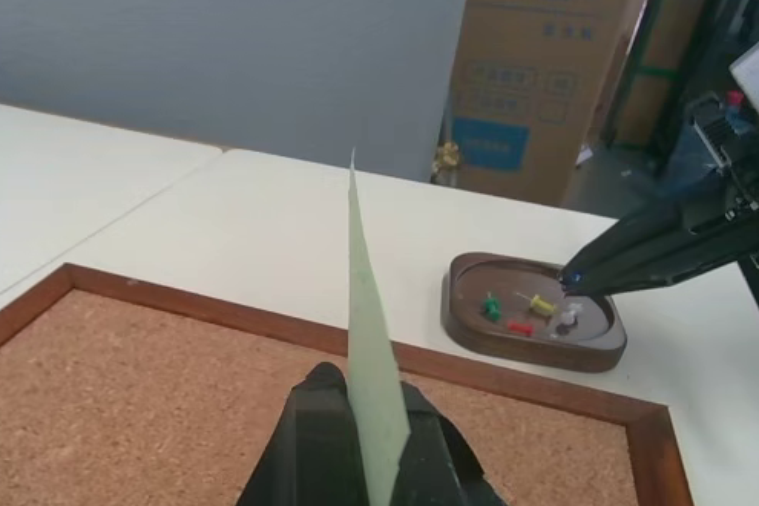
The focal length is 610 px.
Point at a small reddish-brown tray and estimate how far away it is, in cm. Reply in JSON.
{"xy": [525, 344], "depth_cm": 28.5}
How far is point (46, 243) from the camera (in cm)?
35.2
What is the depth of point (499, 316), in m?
0.303
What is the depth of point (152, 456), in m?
0.214
